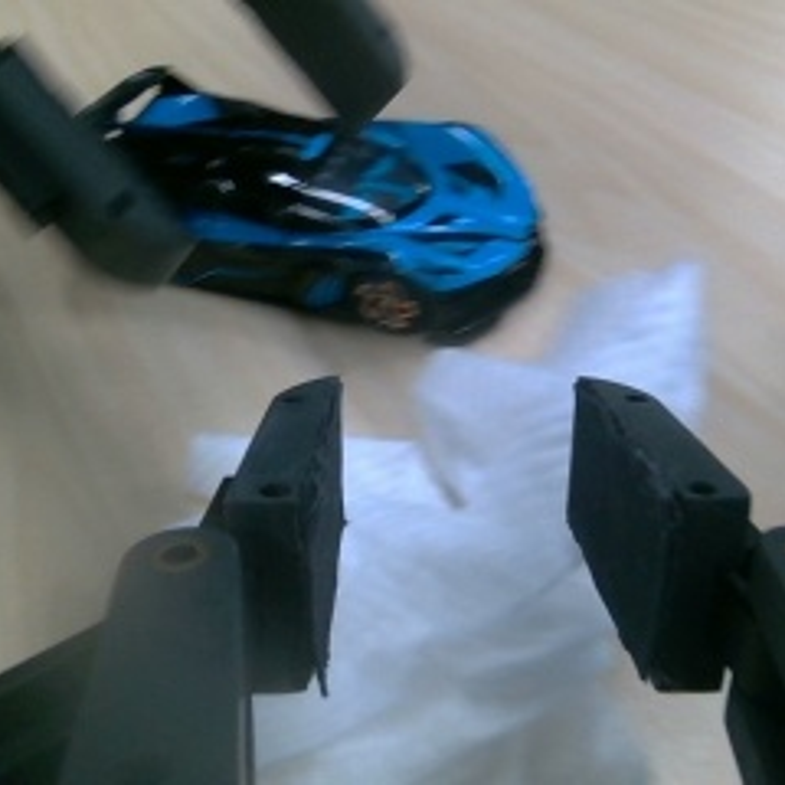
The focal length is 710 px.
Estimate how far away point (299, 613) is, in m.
0.072
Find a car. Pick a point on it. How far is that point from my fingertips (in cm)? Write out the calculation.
Where the fingertips would meet: pixel (454, 433), depth ≈ 11.2 cm
Car: pixel (361, 224), depth ≈ 18.9 cm
Ahead = object depth - fingertip depth = 18.9 - 11.2 = 7.7 cm
Right of the fingertips ≈ -1.9 cm
Down from the fingertips ≈ -5.1 cm
Total distance = √(ahead² + right² + down²) = √(7.7² + (-1.9)² + (-5.1)²) = 9.4 cm
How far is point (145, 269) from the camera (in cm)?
11.3
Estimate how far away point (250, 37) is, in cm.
32.2
